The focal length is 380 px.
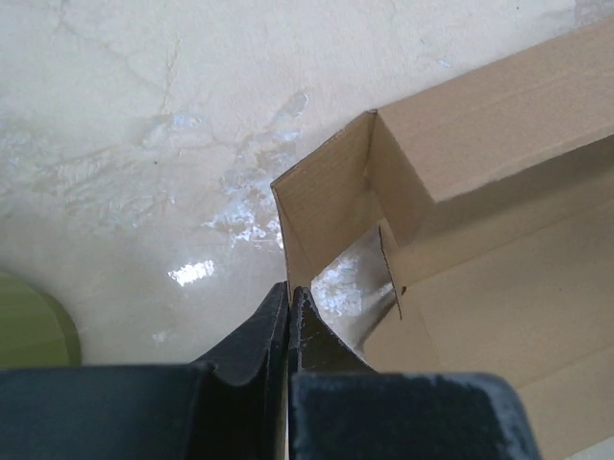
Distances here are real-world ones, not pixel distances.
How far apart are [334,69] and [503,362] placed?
232 millimetres

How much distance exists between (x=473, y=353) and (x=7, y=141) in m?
0.348

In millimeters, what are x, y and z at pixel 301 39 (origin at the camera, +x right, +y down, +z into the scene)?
(-4, -140, 275)

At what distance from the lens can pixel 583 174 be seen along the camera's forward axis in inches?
9.31

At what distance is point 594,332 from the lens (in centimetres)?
24.1

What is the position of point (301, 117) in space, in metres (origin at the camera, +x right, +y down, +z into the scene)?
(-0.004, -0.080, 0.267)

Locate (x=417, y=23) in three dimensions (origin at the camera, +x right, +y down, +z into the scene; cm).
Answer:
(8.3, -15.5, 27.8)

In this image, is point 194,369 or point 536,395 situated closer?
point 194,369

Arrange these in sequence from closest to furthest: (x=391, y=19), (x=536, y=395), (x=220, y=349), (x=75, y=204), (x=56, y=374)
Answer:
(x=56, y=374)
(x=220, y=349)
(x=536, y=395)
(x=75, y=204)
(x=391, y=19)

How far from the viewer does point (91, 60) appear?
27.2 cm

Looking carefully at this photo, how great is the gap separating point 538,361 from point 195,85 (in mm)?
301

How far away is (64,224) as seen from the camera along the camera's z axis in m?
0.255

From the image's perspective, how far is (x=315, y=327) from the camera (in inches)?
3.92

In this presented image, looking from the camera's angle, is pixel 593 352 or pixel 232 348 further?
pixel 593 352

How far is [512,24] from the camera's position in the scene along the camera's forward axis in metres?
0.279

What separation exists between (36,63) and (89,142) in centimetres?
7.2

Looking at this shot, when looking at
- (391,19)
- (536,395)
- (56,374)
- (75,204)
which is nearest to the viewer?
(56,374)

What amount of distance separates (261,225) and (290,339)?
168 millimetres

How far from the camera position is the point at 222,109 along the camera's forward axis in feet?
0.878

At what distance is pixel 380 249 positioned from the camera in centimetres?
25.4

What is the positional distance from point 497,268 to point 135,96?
0.278 metres

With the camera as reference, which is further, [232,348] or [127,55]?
[127,55]

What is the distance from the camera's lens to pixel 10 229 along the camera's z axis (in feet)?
0.836
